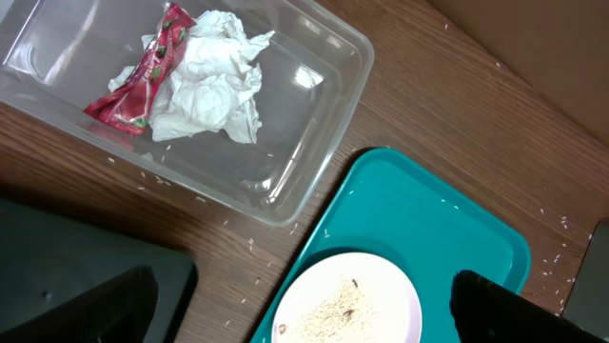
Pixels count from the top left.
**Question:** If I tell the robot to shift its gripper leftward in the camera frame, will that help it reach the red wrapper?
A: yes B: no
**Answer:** A

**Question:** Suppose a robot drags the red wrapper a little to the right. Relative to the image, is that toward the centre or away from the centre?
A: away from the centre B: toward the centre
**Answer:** B

